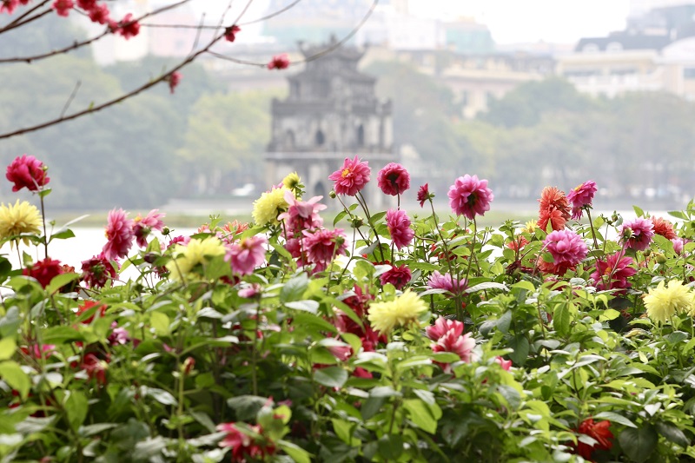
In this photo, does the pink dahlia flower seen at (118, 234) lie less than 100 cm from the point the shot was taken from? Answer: No
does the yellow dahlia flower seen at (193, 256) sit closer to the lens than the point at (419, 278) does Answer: Yes
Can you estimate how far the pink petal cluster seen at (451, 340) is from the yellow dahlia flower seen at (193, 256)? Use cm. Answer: 47.9
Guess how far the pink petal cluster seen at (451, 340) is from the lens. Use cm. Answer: 276.8
